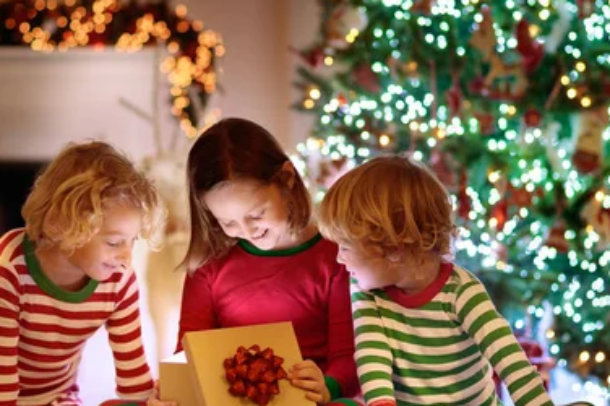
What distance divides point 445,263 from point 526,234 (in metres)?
1.65

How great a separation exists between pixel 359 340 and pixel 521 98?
1891mm

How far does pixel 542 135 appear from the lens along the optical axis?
4.21 meters

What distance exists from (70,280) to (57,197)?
0.61 ft

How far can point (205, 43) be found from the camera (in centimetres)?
488

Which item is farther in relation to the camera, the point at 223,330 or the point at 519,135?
the point at 519,135

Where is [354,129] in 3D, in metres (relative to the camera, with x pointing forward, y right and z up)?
(4.23, 0.15, 0.23)

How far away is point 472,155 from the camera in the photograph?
4.11 meters

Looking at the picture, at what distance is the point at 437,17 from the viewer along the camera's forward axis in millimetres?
4177

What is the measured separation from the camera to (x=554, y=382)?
451cm

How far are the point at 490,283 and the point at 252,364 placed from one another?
1.98 meters

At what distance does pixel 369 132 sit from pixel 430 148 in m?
0.21

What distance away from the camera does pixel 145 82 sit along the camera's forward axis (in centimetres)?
486

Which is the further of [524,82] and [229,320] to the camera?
[524,82]

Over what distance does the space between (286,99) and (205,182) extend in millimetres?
2538

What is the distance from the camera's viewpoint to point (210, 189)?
2603mm

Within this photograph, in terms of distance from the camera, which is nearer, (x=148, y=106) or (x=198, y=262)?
(x=198, y=262)

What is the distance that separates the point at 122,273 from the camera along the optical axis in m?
2.72

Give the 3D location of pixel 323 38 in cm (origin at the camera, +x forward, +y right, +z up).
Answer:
(450, 6, 54)

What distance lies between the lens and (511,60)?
13.8 feet

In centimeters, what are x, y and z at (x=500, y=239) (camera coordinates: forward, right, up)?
(412, 59, -11)
